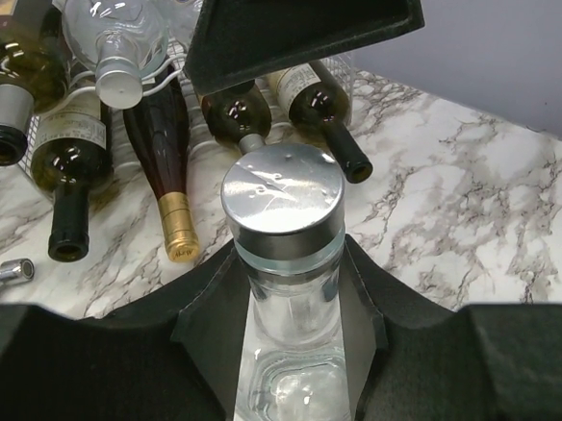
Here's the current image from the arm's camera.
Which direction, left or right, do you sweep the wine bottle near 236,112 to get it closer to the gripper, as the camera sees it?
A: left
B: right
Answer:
B: right
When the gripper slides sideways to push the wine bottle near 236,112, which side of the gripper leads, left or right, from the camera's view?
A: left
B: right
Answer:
A: left
